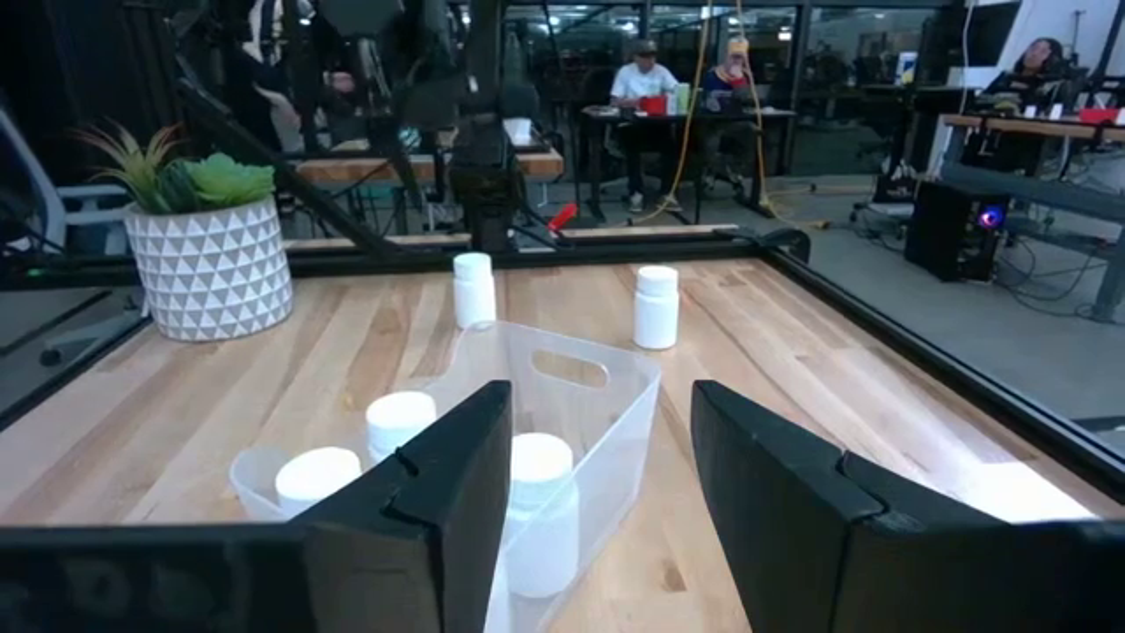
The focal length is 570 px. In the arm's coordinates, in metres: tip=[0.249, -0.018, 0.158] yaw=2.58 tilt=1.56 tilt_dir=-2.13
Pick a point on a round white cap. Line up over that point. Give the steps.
Round white cap: at (658, 278)
Where the gripper would land: below the picture
Offset right in the picture ≈ 0.071 m
Offset up in the picture ≈ 0.392 m
Picture right, in the arm's axes = (cos(yaw), sin(yaw)) = (cos(2.58), sin(2.58)) = (-0.846, 0.533)
Picture up, in the arm's axes = (-sin(yaw), cos(yaw)) = (-0.533, -0.846)
Move = offset right · picture right + offset up · picture up = 0.071 · (-0.846, 0.533) + 0.392 · (-0.533, -0.846) = (-0.269, -0.294) m
Target = tip + move = (0.249, -0.018) + (-0.269, -0.294) = (-0.020, -0.312) m
Distance to move = √((-0.269)² + (-0.294)²) = 0.398 m
Lined up before moving (within 0.02 m)? 0.398 ≥ 0.02, so no
